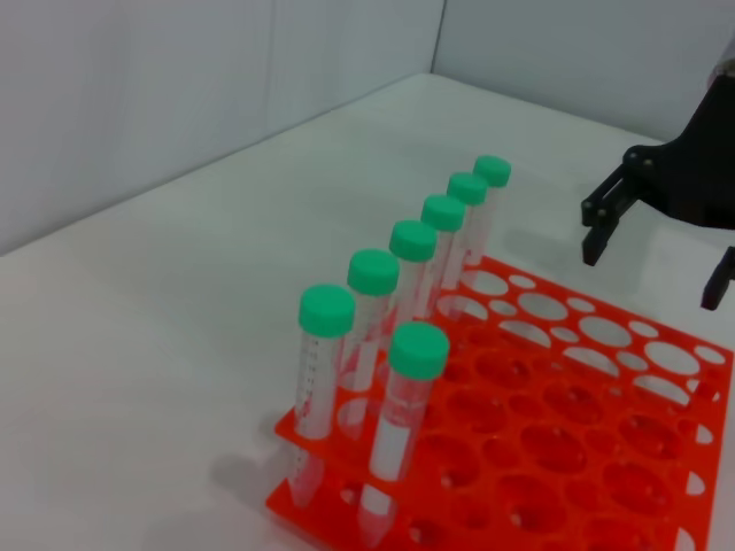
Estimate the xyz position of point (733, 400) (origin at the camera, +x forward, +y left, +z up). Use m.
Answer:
(0.440, -0.232, -0.076)

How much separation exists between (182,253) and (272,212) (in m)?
0.09

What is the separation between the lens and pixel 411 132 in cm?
74.8

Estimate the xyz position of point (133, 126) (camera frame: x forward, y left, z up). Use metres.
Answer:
(0.499, 0.160, 0.108)

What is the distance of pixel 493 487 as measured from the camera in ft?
0.91

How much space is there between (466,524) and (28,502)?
18.5 centimetres

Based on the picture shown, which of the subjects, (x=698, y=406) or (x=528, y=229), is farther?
(x=528, y=229)

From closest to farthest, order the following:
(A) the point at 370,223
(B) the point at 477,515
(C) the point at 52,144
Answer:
(B) the point at 477,515 < (C) the point at 52,144 < (A) the point at 370,223

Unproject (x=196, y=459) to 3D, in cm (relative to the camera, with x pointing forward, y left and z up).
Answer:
(33.4, 7.7, -8.6)

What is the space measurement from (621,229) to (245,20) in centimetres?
36.9

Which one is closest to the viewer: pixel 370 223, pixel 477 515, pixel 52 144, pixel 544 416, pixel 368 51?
pixel 477 515

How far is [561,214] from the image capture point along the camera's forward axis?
633 mm

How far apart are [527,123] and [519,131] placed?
3.6 cm

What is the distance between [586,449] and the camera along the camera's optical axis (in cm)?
30.8

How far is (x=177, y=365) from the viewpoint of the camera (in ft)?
1.27

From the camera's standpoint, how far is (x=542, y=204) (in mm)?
644

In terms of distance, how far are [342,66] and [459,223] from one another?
450 millimetres

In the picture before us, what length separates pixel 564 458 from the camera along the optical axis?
30.8cm

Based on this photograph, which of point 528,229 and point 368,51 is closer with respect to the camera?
point 528,229

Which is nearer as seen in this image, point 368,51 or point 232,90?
point 232,90

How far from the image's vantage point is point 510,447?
0.30m

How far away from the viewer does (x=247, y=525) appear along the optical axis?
309 millimetres

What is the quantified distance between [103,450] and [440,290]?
0.626 ft
